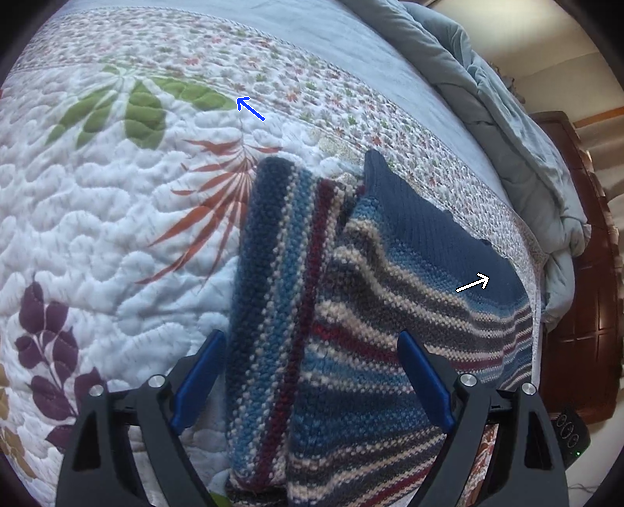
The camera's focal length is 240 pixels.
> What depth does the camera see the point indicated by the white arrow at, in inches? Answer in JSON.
{"estimate_in": 9.1}
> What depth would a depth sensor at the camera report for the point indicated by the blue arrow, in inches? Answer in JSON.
{"estimate_in": 5.7}
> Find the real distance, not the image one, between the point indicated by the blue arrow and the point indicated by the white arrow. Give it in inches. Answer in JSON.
{"estimate_in": 12.4}
